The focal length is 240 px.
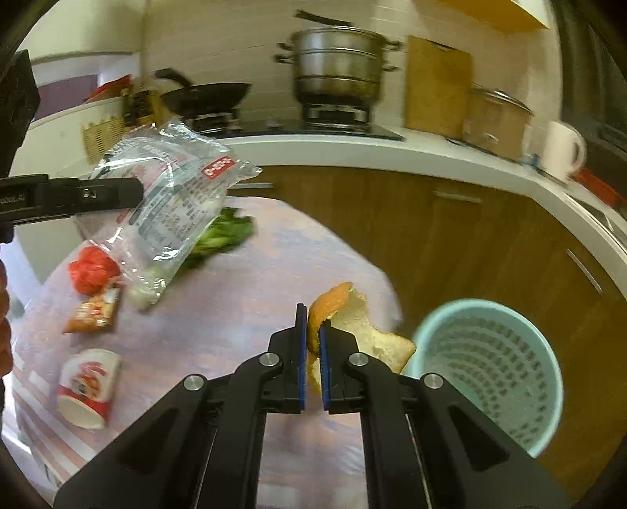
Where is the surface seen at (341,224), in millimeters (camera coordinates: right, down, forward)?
(66, -71, 544)

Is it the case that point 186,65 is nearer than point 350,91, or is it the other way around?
point 350,91

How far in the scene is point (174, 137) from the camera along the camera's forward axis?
0.153 m

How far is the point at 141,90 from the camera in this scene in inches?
26.40

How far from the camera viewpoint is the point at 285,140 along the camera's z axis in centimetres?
42.9

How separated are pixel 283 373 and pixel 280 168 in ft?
1.485

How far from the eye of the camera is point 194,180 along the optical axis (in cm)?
14.3

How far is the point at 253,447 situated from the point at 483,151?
3.020 feet

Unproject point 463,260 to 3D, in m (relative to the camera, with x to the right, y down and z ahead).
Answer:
(0.427, 0.015, 0.591)

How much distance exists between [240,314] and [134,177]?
0.169 m

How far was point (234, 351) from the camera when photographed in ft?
0.666

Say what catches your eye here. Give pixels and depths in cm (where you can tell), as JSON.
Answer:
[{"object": "orange peel", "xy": [352, 313], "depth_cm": 11.6}, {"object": "snack wrapper", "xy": [91, 309]}, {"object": "paper cup", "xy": [88, 387]}, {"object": "pink tablecloth", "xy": [234, 297], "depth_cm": 25.5}, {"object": "light blue basket", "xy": [489, 371], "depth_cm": 32.6}]

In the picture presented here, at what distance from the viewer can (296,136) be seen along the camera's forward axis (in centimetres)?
46.9

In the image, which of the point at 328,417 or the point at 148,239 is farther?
the point at 328,417

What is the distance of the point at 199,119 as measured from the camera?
655mm

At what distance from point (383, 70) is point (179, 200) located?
0.704 meters

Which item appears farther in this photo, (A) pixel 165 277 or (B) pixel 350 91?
(B) pixel 350 91

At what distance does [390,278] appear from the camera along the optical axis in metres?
0.638
